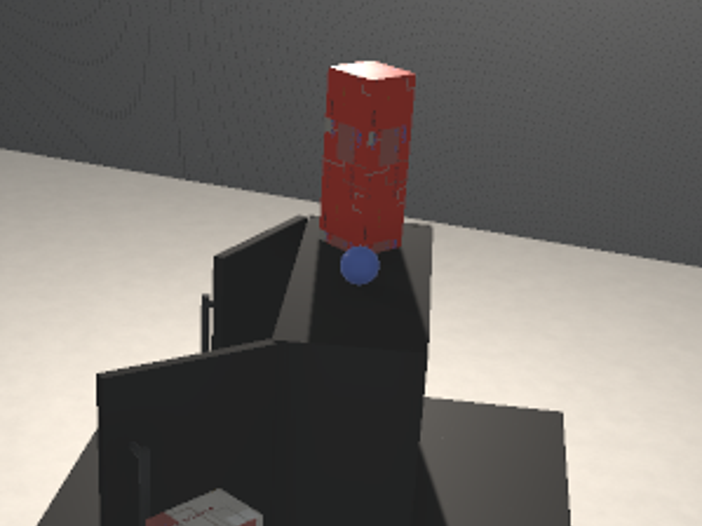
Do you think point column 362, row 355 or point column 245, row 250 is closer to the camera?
Point column 362, row 355
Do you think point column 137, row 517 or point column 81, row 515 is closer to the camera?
Point column 137, row 517
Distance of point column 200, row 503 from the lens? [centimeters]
119cm
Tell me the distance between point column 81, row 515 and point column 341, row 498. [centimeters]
33cm
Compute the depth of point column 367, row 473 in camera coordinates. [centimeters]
132cm
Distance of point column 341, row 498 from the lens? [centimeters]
134cm
